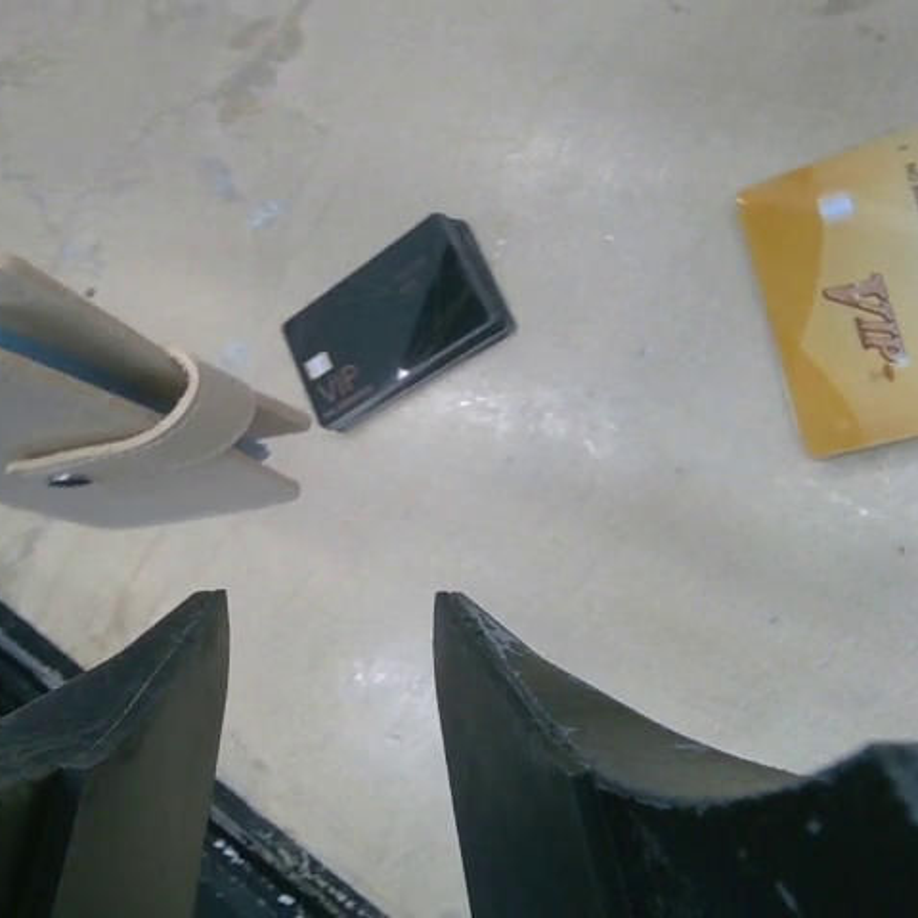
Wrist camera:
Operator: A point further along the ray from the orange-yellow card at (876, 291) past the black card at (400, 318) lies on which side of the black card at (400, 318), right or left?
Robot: left
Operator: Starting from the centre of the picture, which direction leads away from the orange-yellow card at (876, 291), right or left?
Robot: left
